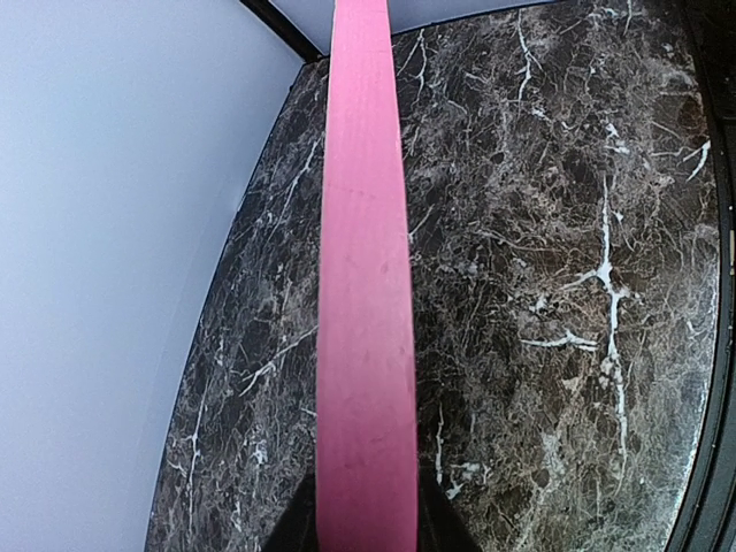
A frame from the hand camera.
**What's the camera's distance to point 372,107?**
approx. 10.0 centimeters

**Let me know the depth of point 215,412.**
approx. 54.6 centimeters

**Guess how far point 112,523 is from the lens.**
approx. 53.3 centimeters

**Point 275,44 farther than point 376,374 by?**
approx. 66.0 centimeters

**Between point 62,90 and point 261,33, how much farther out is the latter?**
approx. 26.8 centimeters

